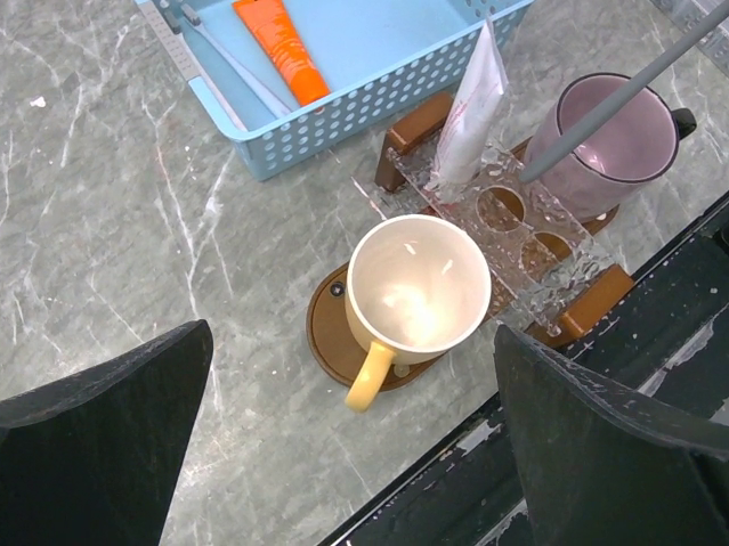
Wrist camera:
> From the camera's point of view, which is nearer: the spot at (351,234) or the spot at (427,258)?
The spot at (427,258).
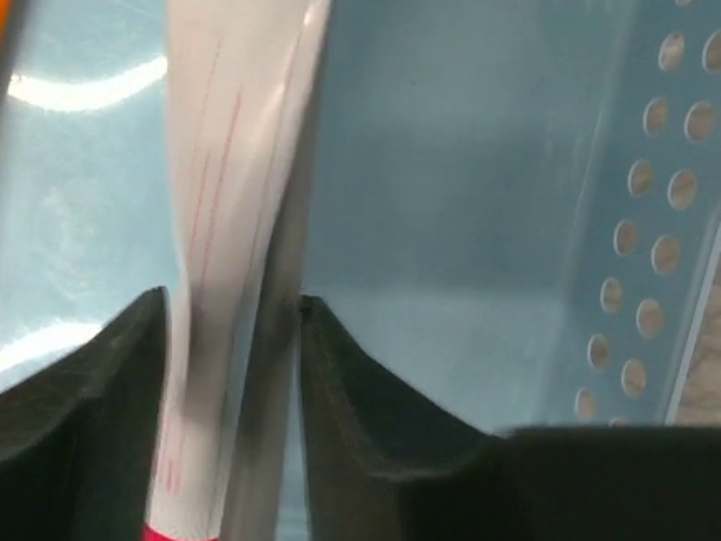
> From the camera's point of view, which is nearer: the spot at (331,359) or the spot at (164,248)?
The spot at (331,359).
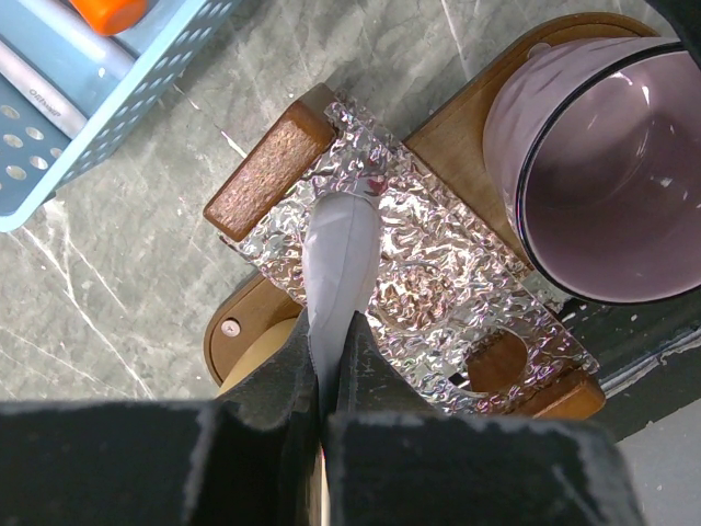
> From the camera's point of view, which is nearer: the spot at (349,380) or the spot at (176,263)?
The spot at (349,380).
